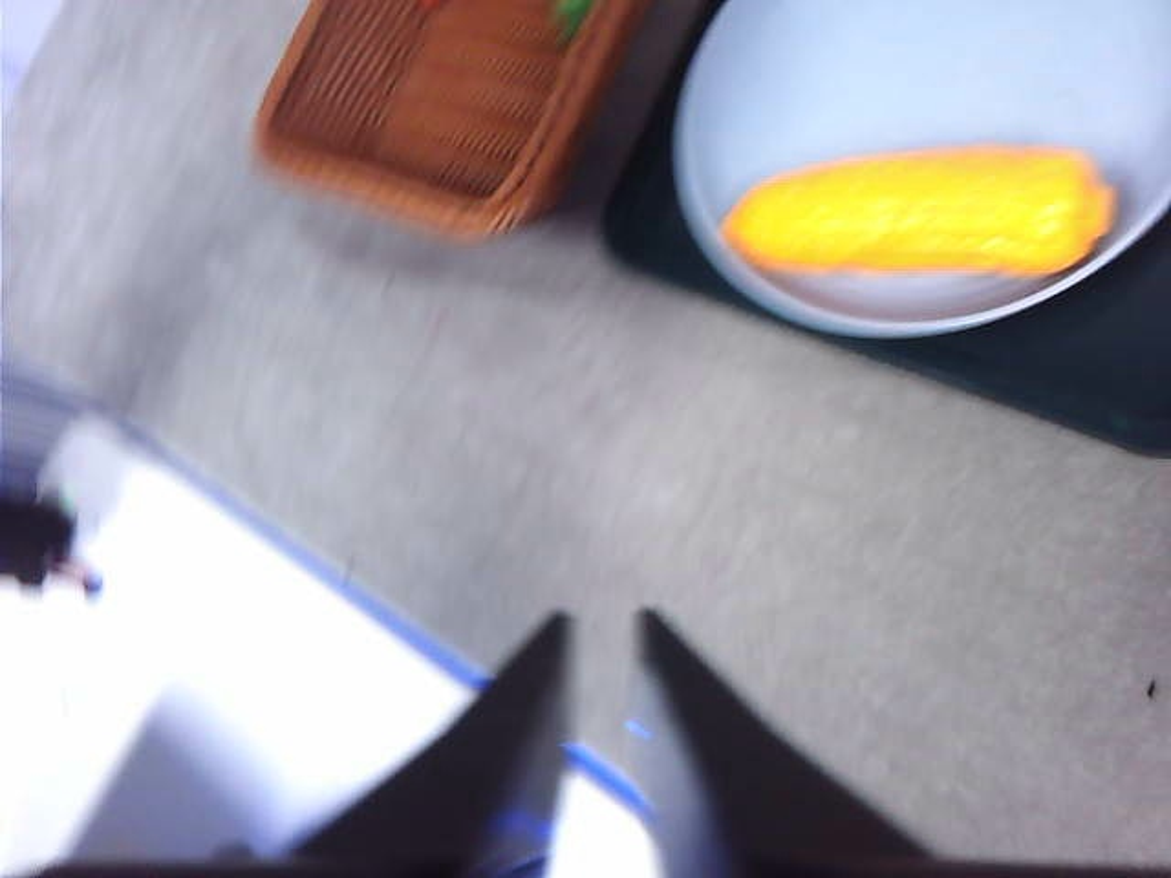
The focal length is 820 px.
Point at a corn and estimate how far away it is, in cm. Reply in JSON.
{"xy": [970, 209], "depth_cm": 28.6}
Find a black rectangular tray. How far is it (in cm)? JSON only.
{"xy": [1080, 361], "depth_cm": 29.9}
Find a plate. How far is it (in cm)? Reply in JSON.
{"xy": [798, 83], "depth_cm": 37.1}
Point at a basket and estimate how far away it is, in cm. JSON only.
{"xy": [432, 110], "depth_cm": 46.6}
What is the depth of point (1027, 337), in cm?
30.9
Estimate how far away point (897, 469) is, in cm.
32.1
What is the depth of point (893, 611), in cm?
30.9
